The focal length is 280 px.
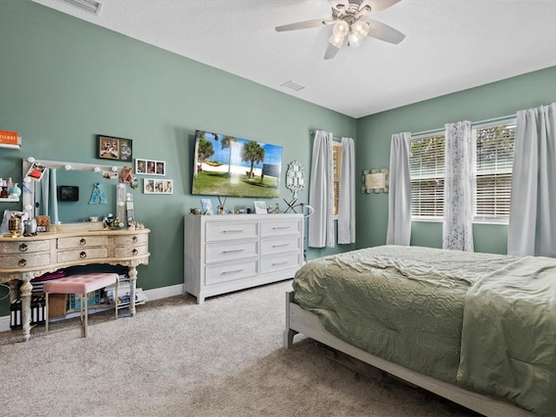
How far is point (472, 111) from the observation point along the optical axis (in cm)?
399

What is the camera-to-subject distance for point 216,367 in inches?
75.0

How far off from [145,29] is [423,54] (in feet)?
10.0

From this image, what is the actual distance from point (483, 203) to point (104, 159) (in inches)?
192

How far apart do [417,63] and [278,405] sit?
3797 millimetres

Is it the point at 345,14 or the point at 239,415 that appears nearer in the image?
the point at 239,415

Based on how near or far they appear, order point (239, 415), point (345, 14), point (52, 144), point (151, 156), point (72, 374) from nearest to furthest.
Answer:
point (239, 415) → point (72, 374) → point (345, 14) → point (52, 144) → point (151, 156)

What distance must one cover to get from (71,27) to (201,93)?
52.3 inches

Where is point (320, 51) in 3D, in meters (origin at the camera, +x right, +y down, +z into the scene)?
(0.50, -1.81, 3.21)

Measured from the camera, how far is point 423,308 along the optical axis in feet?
4.71

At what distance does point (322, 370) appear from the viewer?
1.84m

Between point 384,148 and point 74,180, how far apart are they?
4596 millimetres

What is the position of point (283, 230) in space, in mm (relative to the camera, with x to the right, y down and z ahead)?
(88, 308, 3914)

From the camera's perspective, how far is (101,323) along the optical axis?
263 cm

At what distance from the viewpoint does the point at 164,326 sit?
8.45 ft

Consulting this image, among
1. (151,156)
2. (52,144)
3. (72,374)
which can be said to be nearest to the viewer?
(72,374)

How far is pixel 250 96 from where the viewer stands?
13.3 feet

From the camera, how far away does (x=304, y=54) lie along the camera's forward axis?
10.8 ft

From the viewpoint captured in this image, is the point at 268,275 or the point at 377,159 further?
the point at 377,159

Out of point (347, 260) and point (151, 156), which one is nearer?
point (347, 260)

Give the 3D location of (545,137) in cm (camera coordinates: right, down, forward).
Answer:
(327, -87, 327)

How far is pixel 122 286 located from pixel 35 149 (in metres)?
1.49

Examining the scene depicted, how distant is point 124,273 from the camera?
304 centimetres
